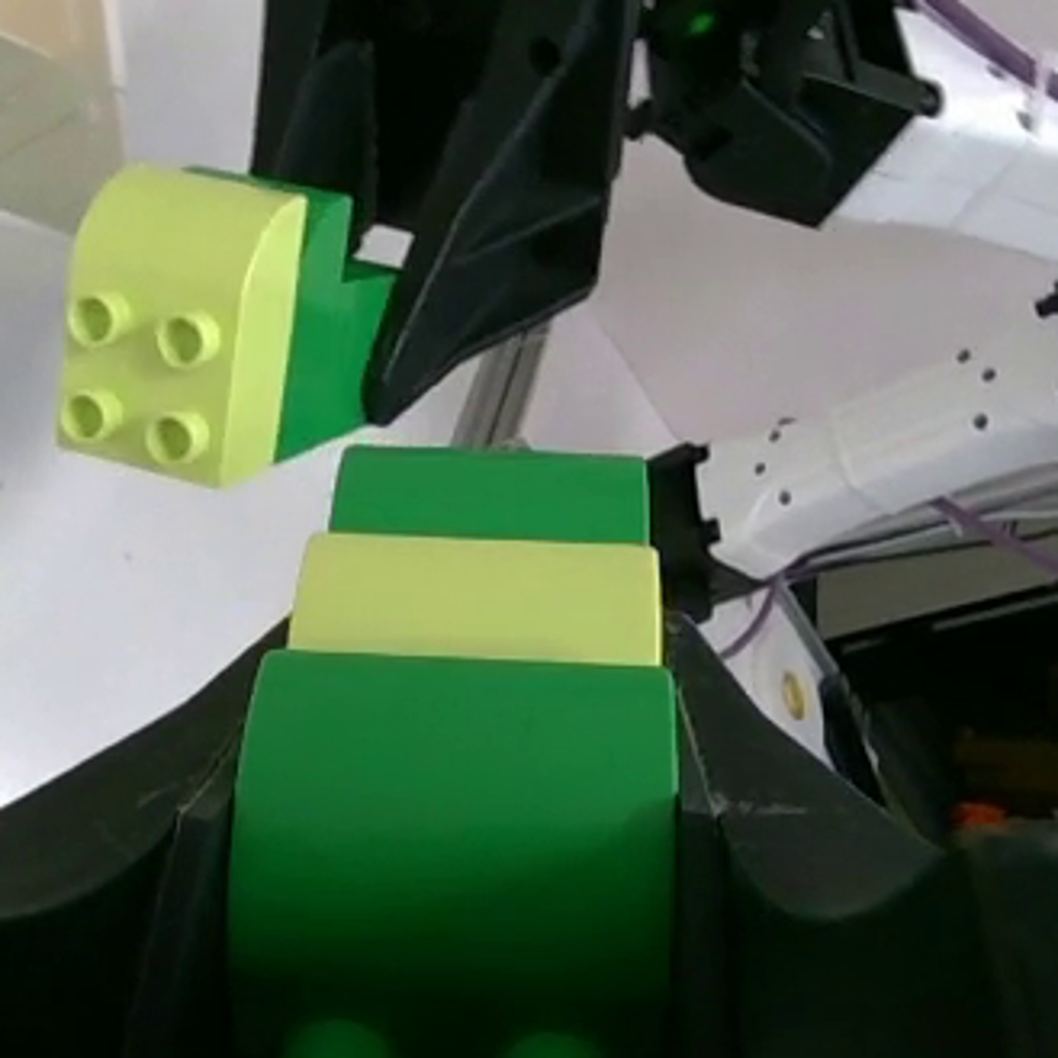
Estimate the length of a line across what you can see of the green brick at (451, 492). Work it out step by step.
Physical size ~ 3.1 cm
Endpoints: (339, 488), (648, 501)
Size in pixels = sqrt((648 - 339)**2 + (501 - 488)**2) = 309 px
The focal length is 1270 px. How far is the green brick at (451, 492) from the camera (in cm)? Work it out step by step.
Distance = focal length * physical size / size in pixels = 1270 * 3.1 / 309 = 12.7 cm
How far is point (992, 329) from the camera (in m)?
0.89
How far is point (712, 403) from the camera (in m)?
0.98
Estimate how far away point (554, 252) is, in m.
0.29
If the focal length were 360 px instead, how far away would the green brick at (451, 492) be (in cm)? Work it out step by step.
Distance = focal length * physical size / size in pixels = 360 * 3.1 / 309 = 3.6 cm
